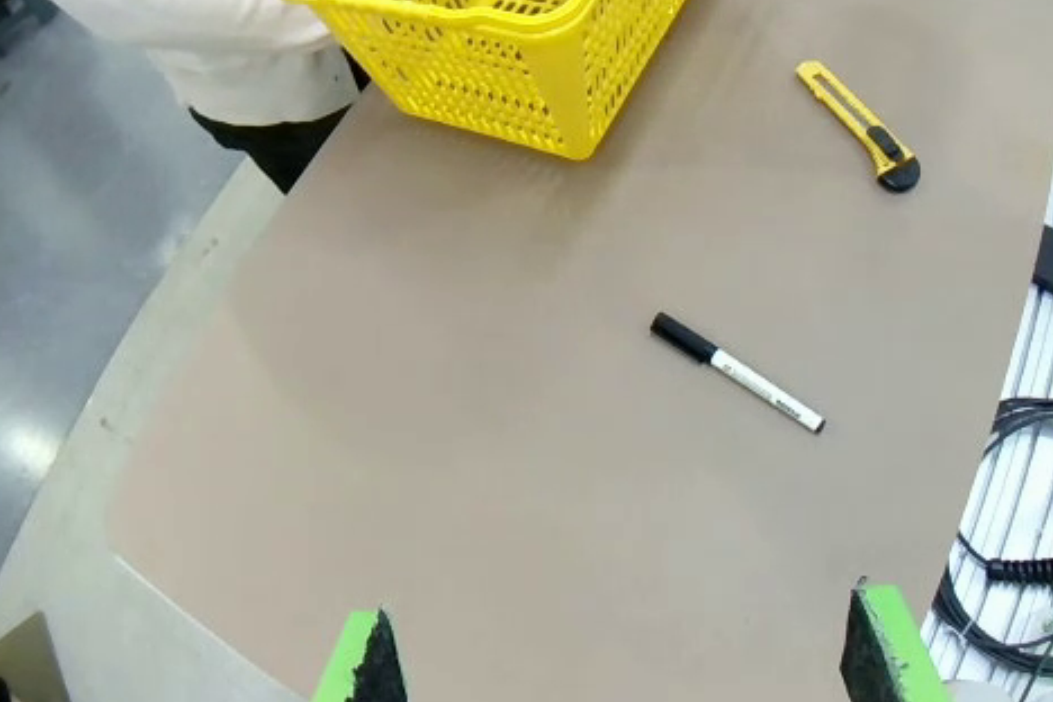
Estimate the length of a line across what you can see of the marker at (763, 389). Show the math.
True size ≈ 13.7 cm
Opposite edges: (654, 319), (822, 428)
Size in the image = √((822 − 654)² + (428 − 319)²) = 200 px
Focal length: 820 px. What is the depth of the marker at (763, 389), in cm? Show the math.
Distance from the camera = focal length × true size ÷ size in the image = 820 × 13.7 ÷ 200 = 56.2 cm
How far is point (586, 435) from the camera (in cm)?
54.8
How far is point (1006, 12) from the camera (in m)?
0.643
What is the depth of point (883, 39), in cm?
64.6
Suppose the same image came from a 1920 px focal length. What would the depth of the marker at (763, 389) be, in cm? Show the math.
Distance from the camera = focal length × true size ÷ size in the image = 1920 × 13.7 ÷ 200 = 131.5 cm
